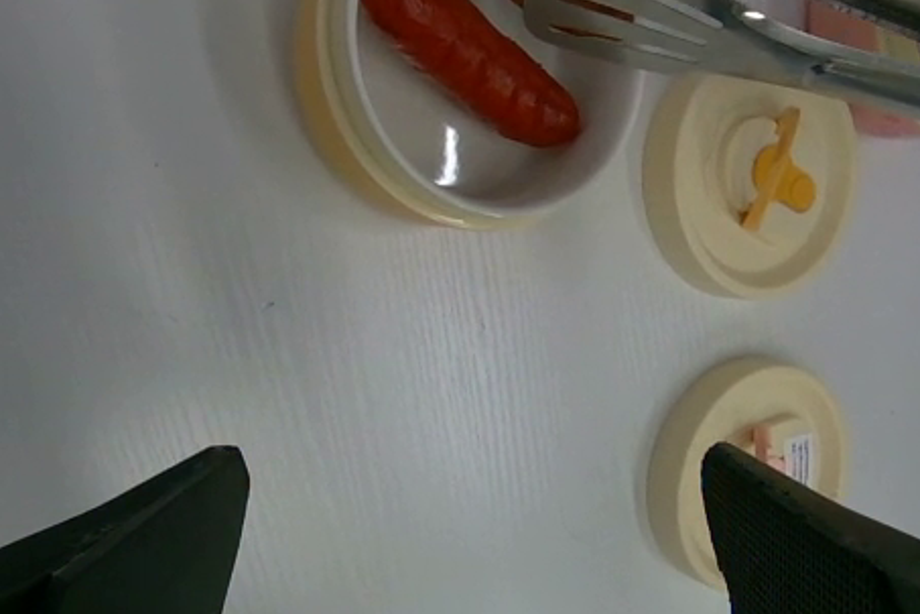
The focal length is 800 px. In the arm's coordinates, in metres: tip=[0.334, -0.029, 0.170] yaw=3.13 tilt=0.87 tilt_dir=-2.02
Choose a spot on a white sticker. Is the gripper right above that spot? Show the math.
White sticker: pixel (801, 448)
Where the gripper would land: (282, 376)
Offset right in the image ~ 0.254 m
Offset up in the image ~ -0.051 m
Image right, in the arm's axes = (cos(yaw), sin(yaw)) = (cos(3.13), sin(3.13)) = (-1.000, 0.012)
Image up, in the arm's axes = (-sin(yaw), cos(yaw)) = (-0.012, -1.000)
Move = offset right * image right + offset up * image up = 0.254 * (-1.000, 0.012) + (-0.051) * (-0.012, -1.000) = (-0.253, 0.054) m
New position = tip + move = (0.334, -0.029) + (-0.253, 0.054) = (0.081, 0.025) m
Length of the move = sqrt((-0.253)**2 + 0.054**2) = 0.259 m
Lined up (within 0.02 m)? 0.259 >= 0.02, so no
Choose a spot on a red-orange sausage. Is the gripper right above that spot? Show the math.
Red-orange sausage: pixel (413, 1)
Where the gripper would land: (282, 376)
Offset right in the image ~ 0.030 m
Offset up in the image ~ 0.117 m
Image right, in the arm's axes = (cos(yaw), sin(yaw)) = (cos(3.13), sin(3.13)) = (-1.000, 0.012)
Image up, in the arm's axes = (-sin(yaw), cos(yaw)) = (-0.012, -1.000)
Move = offset right * image right + offset up * image up = 0.030 * (-1.000, 0.012) + 0.117 * (-0.012, -1.000) = (-0.031, -0.117) m
New position = tip + move = (0.334, -0.029) + (-0.031, -0.117) = (0.303, -0.146) m
Length of the move = sqrt((-0.031)**2 + (-0.117)**2) = 0.121 m
Lined up (within 0.02 m)? 0.121 >= 0.02, so no
